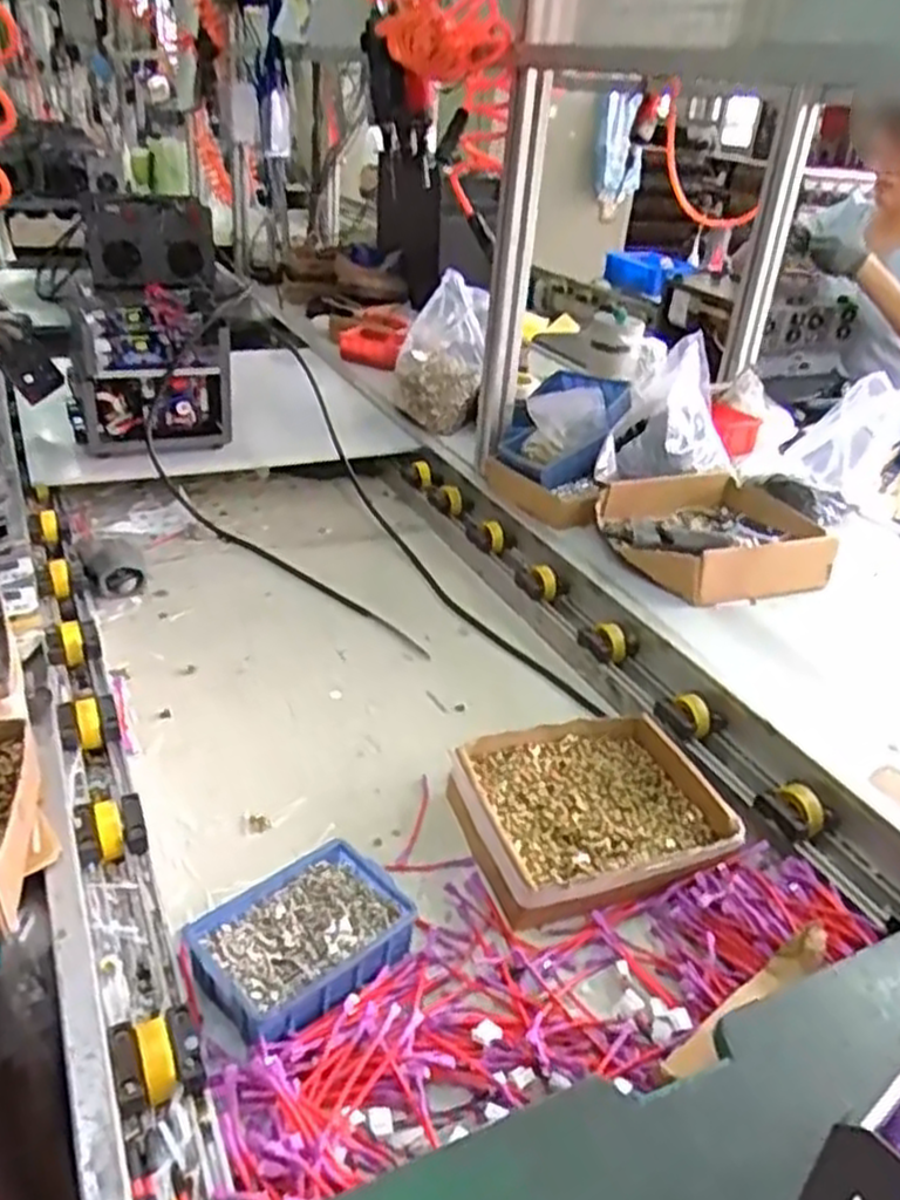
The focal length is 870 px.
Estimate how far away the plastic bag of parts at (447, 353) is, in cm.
150.2
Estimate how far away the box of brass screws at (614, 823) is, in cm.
79.1
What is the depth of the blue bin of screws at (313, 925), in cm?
64.6
